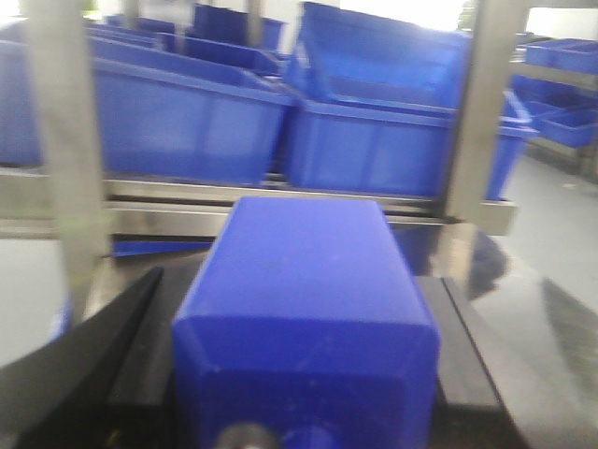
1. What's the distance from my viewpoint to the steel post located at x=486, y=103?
Approx. 29.8 in
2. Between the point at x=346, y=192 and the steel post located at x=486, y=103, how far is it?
Approx. 10.6 in
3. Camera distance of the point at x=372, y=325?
Approx. 2.8 in
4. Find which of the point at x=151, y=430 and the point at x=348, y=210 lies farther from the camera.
The point at x=348, y=210
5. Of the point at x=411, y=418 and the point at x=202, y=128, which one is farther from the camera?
The point at x=202, y=128
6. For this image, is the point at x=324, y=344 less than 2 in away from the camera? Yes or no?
No
